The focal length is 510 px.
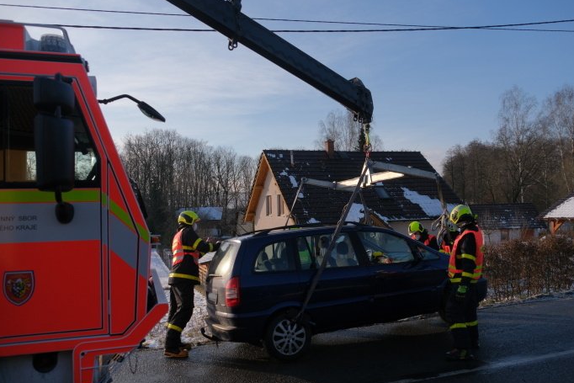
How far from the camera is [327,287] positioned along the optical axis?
278 inches

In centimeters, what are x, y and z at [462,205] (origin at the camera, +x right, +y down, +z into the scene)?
(246, 20, 717)

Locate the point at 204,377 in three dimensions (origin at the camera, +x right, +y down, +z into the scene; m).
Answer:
(-1.01, 2.27, 6.23)

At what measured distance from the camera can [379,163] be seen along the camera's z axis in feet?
24.0

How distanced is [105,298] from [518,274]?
1182 centimetres

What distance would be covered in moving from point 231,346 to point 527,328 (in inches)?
185

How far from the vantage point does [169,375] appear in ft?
20.8

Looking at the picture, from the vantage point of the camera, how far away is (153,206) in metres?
32.2

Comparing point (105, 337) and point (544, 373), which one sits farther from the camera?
point (544, 373)

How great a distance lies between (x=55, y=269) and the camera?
359 cm

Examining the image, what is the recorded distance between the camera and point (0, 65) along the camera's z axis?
367 cm

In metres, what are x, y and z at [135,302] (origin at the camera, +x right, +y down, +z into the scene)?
(-1.14, 0.84, 3.88)

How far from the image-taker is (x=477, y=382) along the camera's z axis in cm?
572

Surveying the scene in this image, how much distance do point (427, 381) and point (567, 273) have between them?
30.6ft

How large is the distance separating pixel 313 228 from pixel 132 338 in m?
3.97

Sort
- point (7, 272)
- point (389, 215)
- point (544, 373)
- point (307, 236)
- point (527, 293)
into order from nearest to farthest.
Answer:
point (7, 272)
point (544, 373)
point (307, 236)
point (527, 293)
point (389, 215)

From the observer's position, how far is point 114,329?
3770mm

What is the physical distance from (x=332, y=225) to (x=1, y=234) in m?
4.93

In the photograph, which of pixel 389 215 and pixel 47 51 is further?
pixel 389 215

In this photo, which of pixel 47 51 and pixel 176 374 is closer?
pixel 47 51

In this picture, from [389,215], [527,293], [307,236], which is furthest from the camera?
[389,215]

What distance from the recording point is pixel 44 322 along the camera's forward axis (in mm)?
3570

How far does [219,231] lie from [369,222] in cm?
4877
